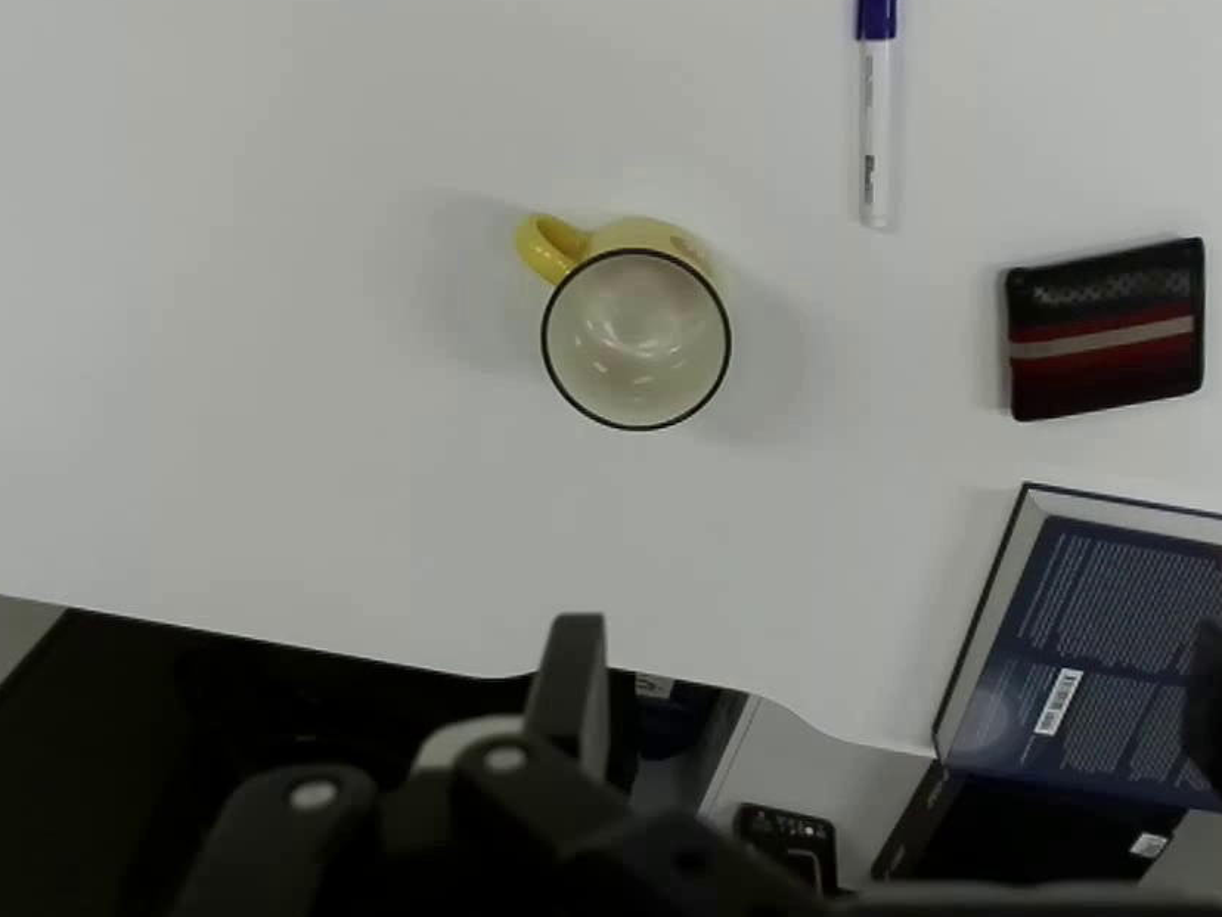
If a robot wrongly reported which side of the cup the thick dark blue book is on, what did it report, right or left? left
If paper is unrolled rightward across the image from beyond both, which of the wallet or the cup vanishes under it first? the cup
